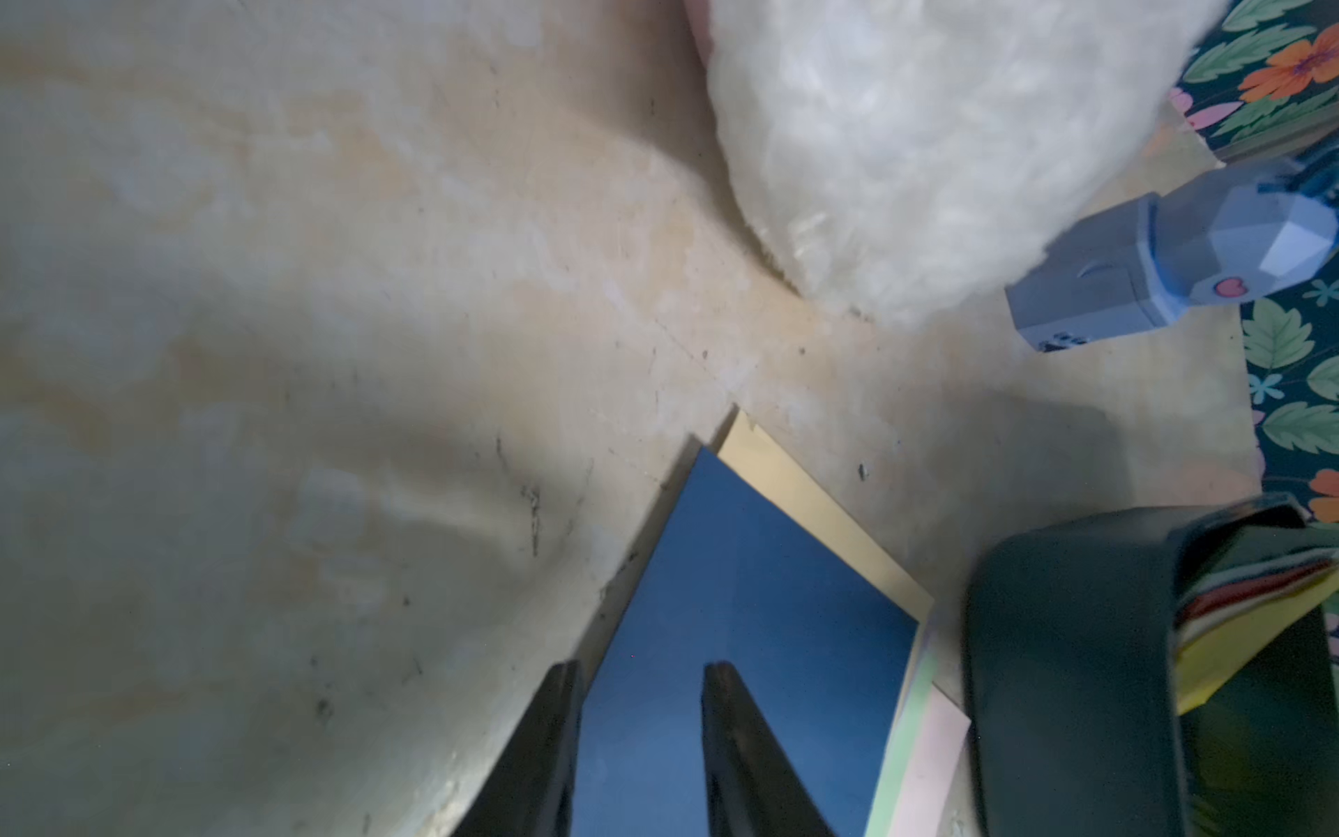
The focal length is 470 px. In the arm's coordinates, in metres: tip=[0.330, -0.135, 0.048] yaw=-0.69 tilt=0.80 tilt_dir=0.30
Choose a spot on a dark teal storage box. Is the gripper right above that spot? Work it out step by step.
Dark teal storage box: at (1067, 651)
Going straight down, the gripper lands at: (587, 644)
Error right in the image ≈ 0.168 m
Error up in the image ≈ -0.015 m
Image right, in the arm's axes = (cos(yaw), sin(yaw)) = (cos(-0.69), sin(-0.69)) = (0.771, -0.637)
Image up, in the arm's axes = (-sin(yaw), cos(yaw)) = (0.637, 0.771)
Move = error right × image right + error up × image up = 0.168 × (0.771, -0.637) + (-0.015) × (0.637, 0.771) = (0.120, -0.119) m
Goal = tip + move = (0.330, -0.135) + (0.120, -0.119) = (0.450, -0.254) m
Distance to move = √(0.120² + (-0.119)²) = 0.169 m
Lined up (within 0.02 m)? 0.169 ≥ 0.02, so no
